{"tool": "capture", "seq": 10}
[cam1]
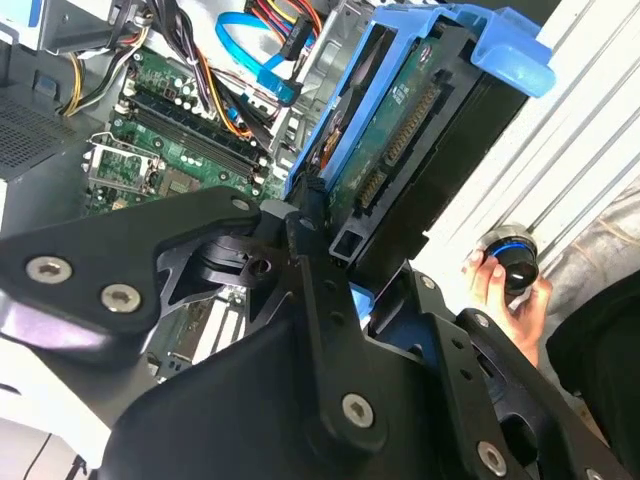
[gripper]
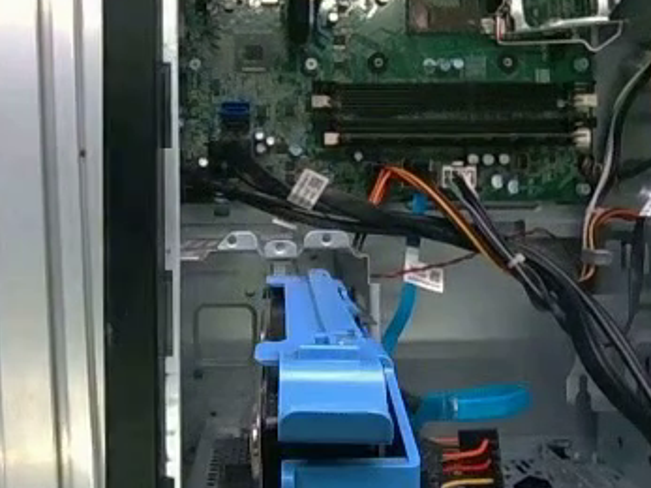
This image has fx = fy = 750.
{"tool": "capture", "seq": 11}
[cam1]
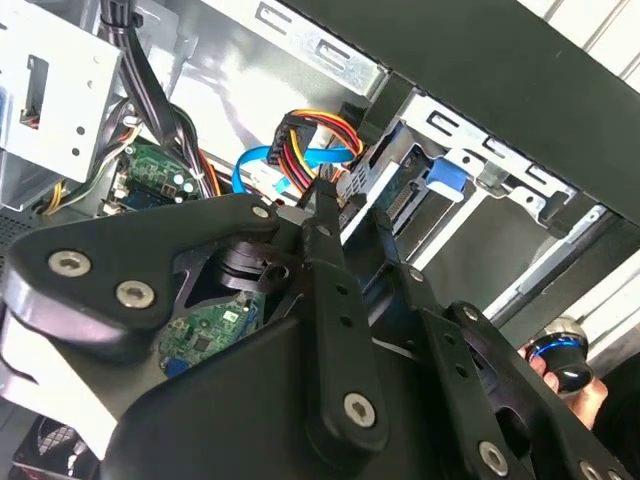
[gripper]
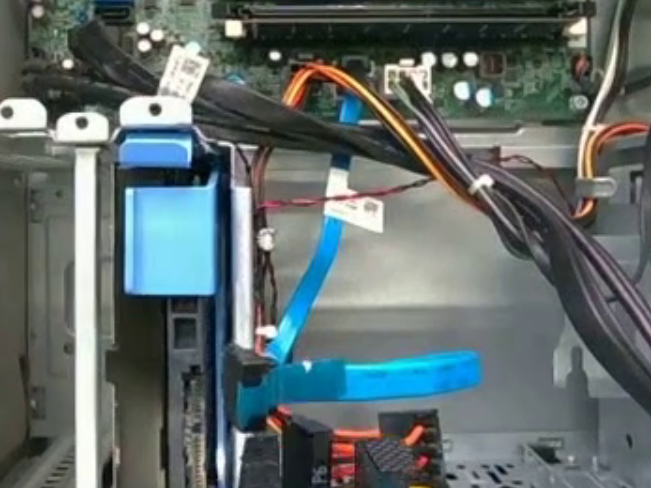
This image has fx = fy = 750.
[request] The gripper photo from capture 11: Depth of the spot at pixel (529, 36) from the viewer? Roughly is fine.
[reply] Somewhere near 324 mm.
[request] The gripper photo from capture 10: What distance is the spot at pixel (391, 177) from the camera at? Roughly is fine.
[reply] I'd say 398 mm.
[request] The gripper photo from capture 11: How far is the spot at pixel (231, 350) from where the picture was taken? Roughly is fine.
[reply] Roughly 153 mm from the viewpoint.
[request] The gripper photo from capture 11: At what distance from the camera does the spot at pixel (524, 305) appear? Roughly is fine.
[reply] 347 mm from the camera.
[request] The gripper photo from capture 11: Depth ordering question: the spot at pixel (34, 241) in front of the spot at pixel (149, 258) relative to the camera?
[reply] no
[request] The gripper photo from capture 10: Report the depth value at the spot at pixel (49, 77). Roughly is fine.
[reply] The depth is 430 mm.
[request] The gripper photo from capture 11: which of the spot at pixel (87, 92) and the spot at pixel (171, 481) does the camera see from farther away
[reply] The farther one is the spot at pixel (87, 92).
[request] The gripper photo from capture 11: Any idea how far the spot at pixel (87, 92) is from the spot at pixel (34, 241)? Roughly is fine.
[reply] 95 mm
